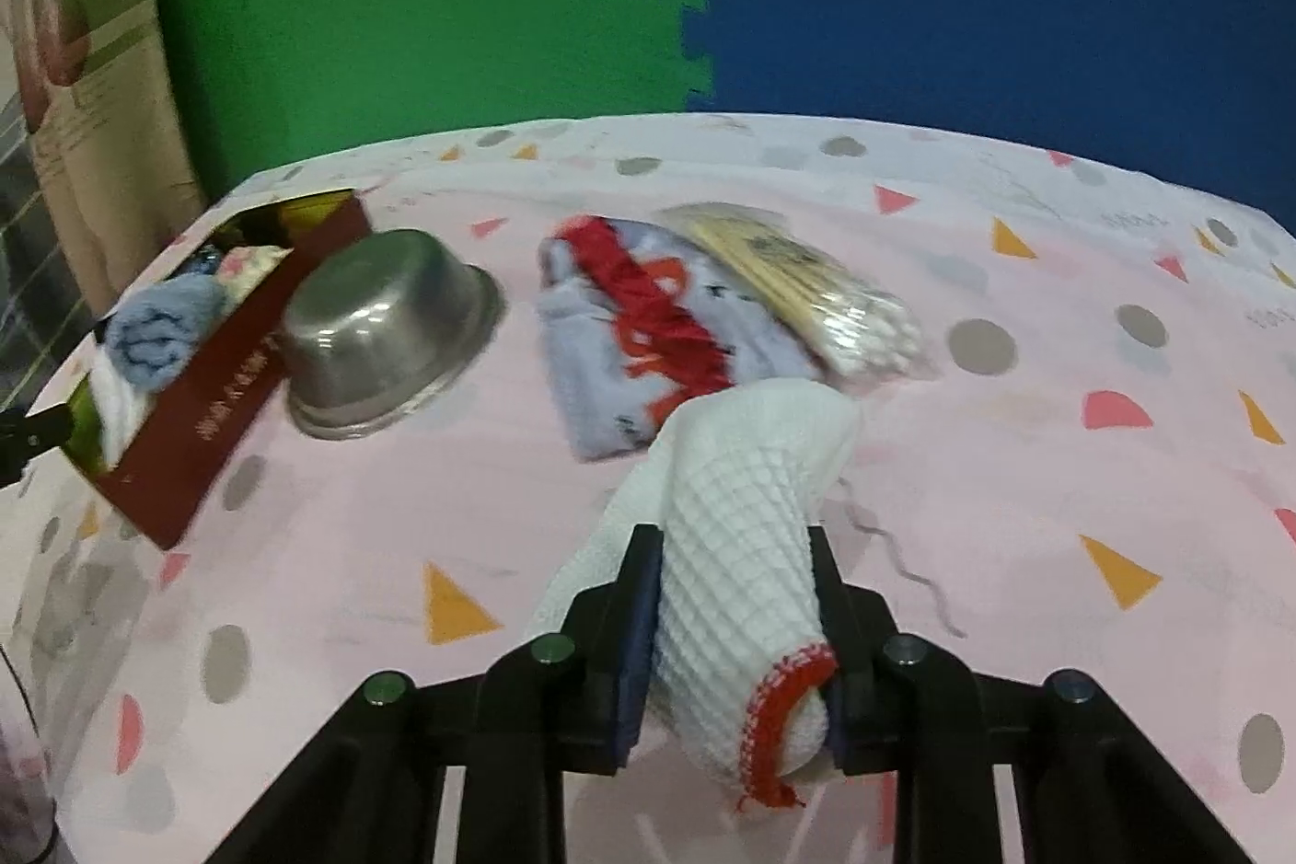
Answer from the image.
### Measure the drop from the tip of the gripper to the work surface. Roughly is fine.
about 37 mm

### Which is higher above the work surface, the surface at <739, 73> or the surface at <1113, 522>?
the surface at <739, 73>

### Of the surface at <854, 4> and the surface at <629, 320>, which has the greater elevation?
the surface at <854, 4>

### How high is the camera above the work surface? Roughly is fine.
about 157 mm

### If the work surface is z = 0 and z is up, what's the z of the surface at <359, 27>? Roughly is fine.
about 133 mm

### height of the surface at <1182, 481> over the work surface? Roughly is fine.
about 0 mm

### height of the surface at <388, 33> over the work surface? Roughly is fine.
about 115 mm

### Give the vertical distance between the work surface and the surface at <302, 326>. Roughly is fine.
about 38 mm

